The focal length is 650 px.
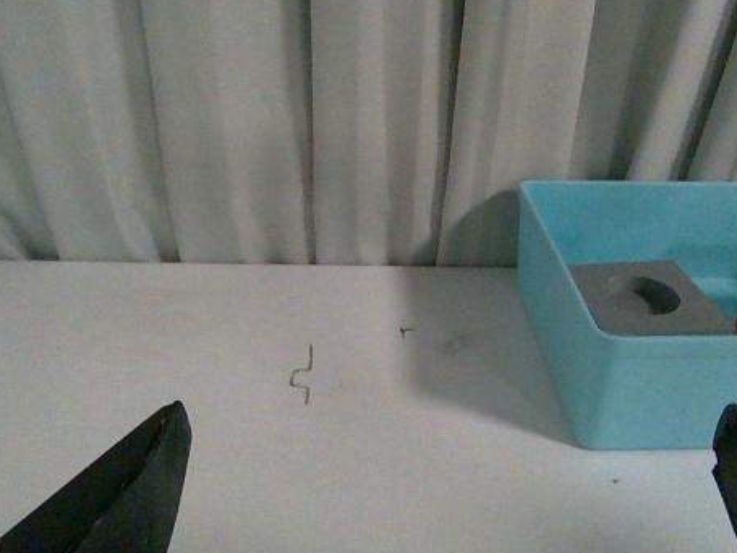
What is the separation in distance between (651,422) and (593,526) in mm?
81

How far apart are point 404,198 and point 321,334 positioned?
15.2 centimetres

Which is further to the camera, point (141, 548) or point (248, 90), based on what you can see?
point (248, 90)

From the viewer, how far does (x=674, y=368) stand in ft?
1.285

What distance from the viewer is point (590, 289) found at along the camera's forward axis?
1.515 ft

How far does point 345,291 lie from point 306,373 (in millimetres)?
121

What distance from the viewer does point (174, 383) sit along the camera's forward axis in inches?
19.70

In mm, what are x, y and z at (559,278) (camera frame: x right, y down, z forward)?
(138, 1, 465)

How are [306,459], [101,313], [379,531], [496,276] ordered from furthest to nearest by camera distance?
[496,276] → [101,313] → [306,459] → [379,531]

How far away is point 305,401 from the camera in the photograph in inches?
19.09

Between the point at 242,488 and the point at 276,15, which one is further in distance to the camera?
the point at 276,15

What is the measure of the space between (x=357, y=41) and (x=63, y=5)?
227 millimetres

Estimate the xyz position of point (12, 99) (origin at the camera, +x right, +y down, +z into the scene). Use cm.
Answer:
(-29.6, -14.7, 53.8)

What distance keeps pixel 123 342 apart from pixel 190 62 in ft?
0.778

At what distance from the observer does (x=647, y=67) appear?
1.785 ft

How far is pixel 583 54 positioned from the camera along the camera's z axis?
52.5cm

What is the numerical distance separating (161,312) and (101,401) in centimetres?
11.5

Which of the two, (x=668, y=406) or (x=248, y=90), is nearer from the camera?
(x=668, y=406)

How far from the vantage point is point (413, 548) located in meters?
0.378

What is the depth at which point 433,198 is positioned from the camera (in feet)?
1.986

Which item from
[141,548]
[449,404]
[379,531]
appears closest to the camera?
[141,548]

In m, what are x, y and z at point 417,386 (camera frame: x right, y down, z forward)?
(0.037, 0.085, 0.497)

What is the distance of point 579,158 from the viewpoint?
59.2 cm
